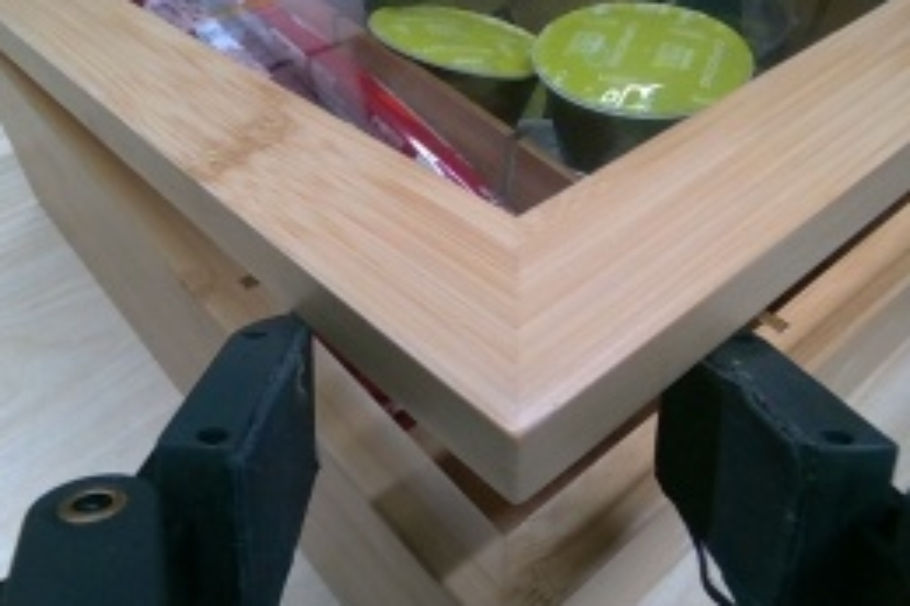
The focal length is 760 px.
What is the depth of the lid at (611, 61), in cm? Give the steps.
Real size ≈ 5.2 cm
Endpoints: (533, 61), (750, 61)
Size in the image = 750 − 533 = 217 px
Depth = focal length × real size / size in the image = 760 × 5.2 / 217 = 18.2 cm
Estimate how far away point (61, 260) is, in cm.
25.0
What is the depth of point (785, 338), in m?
0.128
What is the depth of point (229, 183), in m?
0.101
